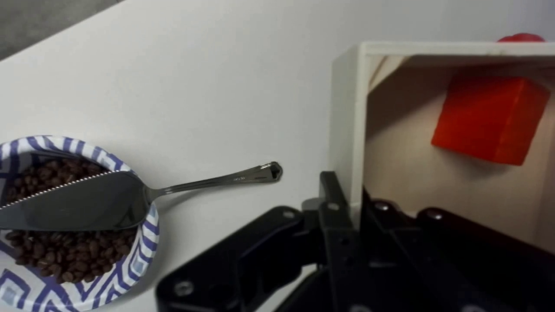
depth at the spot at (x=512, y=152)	16 centimetres.
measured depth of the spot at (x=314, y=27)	29 centimetres.
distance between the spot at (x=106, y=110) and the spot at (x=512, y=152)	30 centimetres.
